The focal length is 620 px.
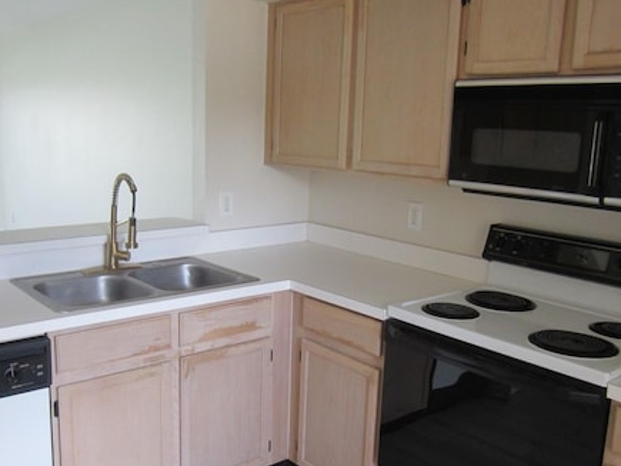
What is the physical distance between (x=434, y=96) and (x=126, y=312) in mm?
1361

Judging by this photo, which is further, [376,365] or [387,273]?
[387,273]

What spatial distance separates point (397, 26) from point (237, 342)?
1382 millimetres

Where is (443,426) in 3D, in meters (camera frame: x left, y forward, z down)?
(-0.44, 2.07, 0.64)

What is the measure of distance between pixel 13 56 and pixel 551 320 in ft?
22.0

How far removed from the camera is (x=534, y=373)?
5.94 ft

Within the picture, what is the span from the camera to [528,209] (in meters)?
2.43

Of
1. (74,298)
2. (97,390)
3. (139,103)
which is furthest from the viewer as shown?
(139,103)

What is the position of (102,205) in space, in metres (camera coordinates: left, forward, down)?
(1.75, 5.11, -0.23)

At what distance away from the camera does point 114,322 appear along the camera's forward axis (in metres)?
2.07

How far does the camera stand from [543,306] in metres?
2.29

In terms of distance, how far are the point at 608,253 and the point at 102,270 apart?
1904 millimetres

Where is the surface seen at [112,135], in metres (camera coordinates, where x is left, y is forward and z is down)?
(1.59, 4.90, -0.78)

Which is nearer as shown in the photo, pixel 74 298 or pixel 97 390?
pixel 97 390

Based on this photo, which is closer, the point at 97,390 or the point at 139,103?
the point at 97,390

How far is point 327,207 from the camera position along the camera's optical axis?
129 inches

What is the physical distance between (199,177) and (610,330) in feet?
6.11

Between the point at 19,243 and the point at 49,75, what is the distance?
166 inches

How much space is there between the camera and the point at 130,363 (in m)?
2.13

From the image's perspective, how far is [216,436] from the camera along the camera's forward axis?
8.02 ft

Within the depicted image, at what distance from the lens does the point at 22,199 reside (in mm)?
7139

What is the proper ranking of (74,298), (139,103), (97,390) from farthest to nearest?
(139,103), (74,298), (97,390)

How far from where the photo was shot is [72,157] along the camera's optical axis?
18.7 feet
